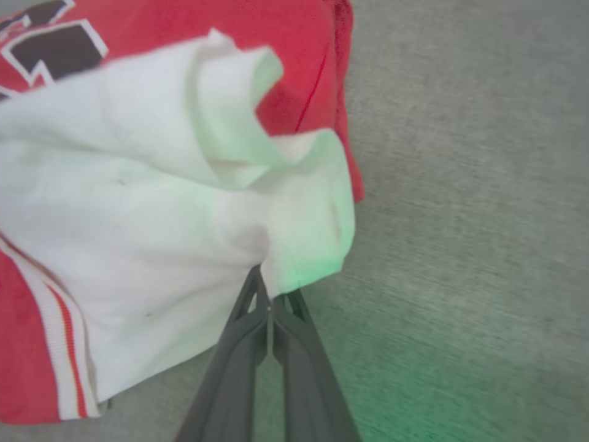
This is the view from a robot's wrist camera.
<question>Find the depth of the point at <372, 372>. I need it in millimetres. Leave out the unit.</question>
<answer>101</answer>
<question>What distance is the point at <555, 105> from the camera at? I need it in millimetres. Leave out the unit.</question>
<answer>130</answer>
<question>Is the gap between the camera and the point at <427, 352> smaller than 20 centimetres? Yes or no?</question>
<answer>Yes</answer>
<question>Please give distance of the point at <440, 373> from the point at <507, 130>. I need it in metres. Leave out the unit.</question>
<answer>0.096</answer>
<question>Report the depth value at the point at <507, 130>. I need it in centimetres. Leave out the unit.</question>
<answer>12.6</answer>
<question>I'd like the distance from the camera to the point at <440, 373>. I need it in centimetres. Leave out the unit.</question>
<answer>10.0</answer>
